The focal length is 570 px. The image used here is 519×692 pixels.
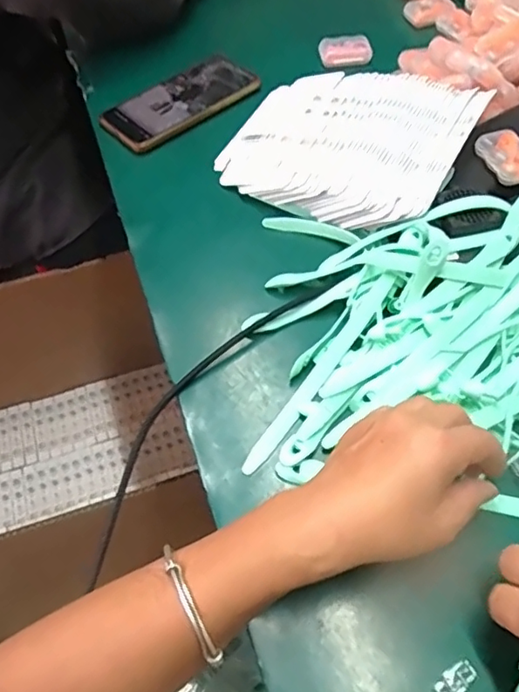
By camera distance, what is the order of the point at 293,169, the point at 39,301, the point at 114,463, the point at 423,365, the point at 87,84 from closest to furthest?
the point at 423,365 < the point at 293,169 < the point at 87,84 < the point at 39,301 < the point at 114,463

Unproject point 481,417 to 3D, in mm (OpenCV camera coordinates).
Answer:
(145, 46, 373)

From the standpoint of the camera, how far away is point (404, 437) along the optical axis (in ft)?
0.987

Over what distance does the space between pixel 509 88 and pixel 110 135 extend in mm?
390

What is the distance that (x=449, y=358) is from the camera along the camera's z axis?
0.397m

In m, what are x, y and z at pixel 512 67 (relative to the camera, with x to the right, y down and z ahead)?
(0.251, -0.276, 0.563)

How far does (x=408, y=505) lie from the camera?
0.288 meters

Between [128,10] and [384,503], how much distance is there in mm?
584

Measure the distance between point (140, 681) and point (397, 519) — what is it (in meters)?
0.145

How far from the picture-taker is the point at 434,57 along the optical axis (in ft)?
1.890

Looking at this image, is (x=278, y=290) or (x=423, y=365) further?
(x=278, y=290)

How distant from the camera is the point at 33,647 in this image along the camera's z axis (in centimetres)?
28.1

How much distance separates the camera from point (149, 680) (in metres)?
0.273

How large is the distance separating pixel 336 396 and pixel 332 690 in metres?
0.175

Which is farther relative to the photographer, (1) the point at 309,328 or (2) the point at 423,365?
(1) the point at 309,328

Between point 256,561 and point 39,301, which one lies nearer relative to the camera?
point 256,561

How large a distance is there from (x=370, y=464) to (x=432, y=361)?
12.2 cm

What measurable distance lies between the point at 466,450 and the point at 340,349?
138mm

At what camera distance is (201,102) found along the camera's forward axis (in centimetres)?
58.7

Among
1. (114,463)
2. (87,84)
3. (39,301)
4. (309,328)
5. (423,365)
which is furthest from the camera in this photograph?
(114,463)

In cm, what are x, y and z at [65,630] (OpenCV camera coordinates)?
(-9.6, 14.1, 28.4)

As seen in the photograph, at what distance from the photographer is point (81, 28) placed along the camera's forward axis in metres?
0.608

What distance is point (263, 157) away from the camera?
52.7 centimetres
